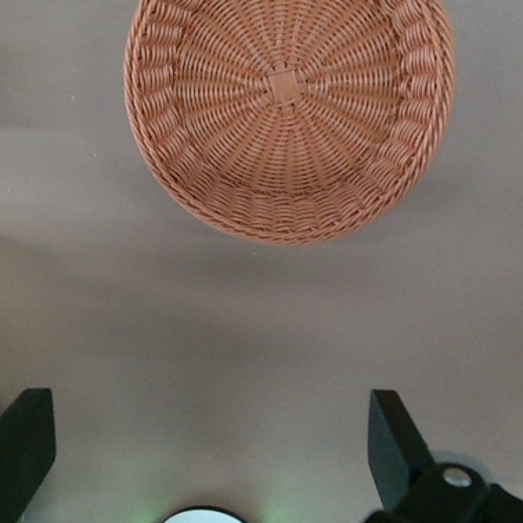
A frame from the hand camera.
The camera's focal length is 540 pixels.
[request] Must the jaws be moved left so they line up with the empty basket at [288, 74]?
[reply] No
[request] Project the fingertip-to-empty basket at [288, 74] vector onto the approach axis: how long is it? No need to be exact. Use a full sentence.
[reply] To be level with the empty basket at [288, 74], the gripper must still advance 38 centimetres.
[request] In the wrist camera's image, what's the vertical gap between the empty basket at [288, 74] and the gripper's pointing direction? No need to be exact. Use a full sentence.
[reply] On the wrist cam picture, the empty basket at [288, 74] is away from where the fingers aim, vertically, by 14 centimetres up.
